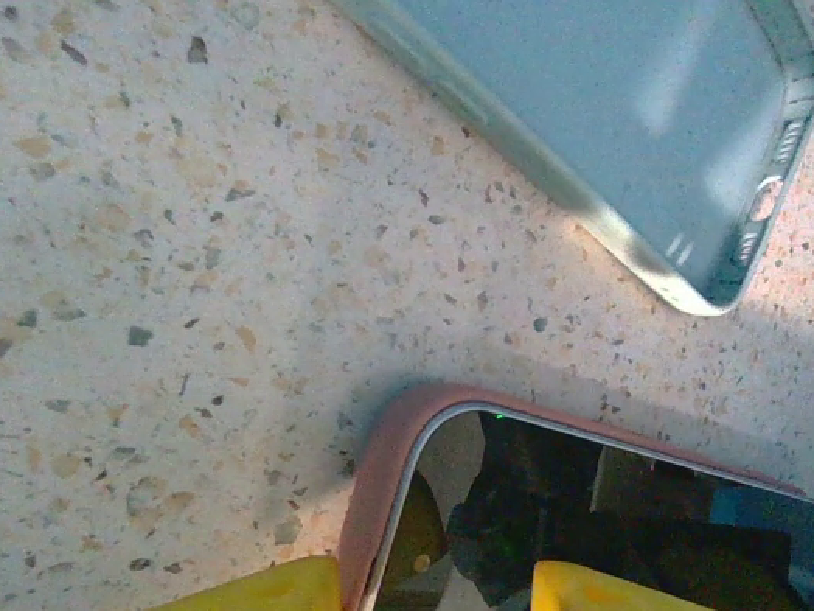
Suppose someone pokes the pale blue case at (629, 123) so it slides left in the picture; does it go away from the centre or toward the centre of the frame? toward the centre
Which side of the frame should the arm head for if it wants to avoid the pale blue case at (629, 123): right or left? left
